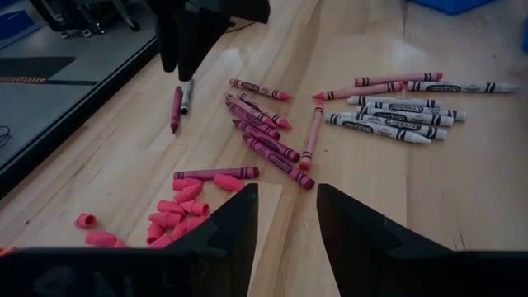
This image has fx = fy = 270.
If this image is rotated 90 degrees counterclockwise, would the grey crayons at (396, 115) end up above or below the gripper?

Above.

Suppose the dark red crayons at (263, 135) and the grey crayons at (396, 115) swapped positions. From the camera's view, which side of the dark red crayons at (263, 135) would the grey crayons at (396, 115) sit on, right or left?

Left.

